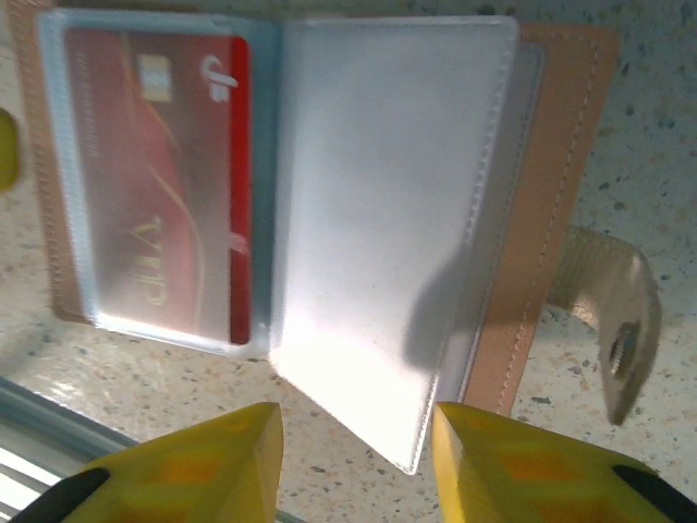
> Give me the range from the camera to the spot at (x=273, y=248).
0.121m.
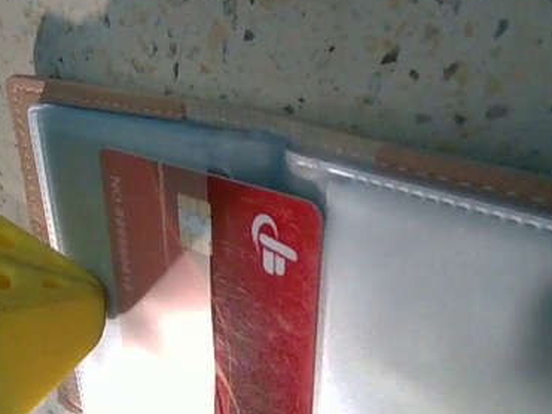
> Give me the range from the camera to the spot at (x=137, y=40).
0.117m.
